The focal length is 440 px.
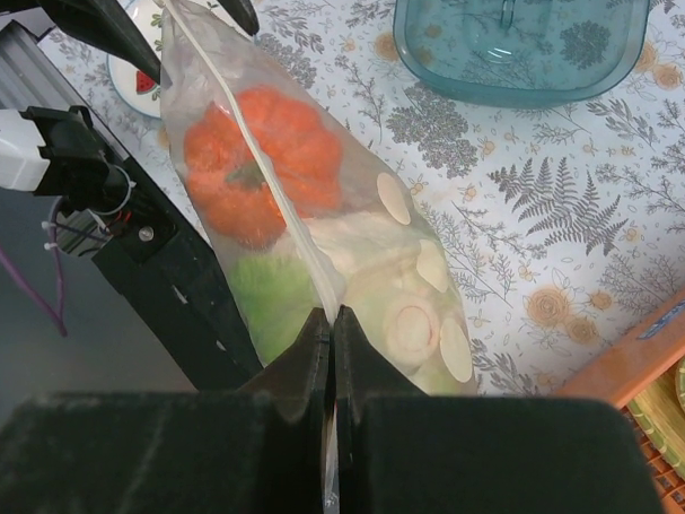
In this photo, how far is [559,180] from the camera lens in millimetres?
505

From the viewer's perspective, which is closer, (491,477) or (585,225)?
(491,477)

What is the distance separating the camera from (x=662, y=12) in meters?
0.519

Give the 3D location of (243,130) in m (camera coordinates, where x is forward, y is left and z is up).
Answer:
(0.175, 0.039, 0.050)

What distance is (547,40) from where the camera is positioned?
0.531m

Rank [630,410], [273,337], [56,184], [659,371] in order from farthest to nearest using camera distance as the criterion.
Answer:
1. [56,184]
2. [630,410]
3. [659,371]
4. [273,337]

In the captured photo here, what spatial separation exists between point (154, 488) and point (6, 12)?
374 mm

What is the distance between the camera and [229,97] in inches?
7.18

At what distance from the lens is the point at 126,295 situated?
0.550 m

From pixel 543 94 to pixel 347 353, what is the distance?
436mm

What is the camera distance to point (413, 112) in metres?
0.538

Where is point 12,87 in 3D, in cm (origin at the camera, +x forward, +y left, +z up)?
(61.9, 46.9, 24.1)

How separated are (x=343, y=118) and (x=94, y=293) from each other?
384 mm

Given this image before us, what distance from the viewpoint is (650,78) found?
509 millimetres

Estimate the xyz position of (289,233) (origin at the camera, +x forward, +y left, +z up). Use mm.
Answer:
(160, 19, 9)

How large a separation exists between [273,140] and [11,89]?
650 mm

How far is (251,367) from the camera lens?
516mm

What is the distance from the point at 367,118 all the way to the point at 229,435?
54.6 centimetres

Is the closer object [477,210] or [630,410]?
[630,410]

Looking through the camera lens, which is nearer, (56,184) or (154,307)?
(56,184)

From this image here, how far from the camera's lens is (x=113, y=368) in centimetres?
53.7

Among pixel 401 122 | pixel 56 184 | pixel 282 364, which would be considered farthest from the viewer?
pixel 401 122

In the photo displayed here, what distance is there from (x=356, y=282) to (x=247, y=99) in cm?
9.1
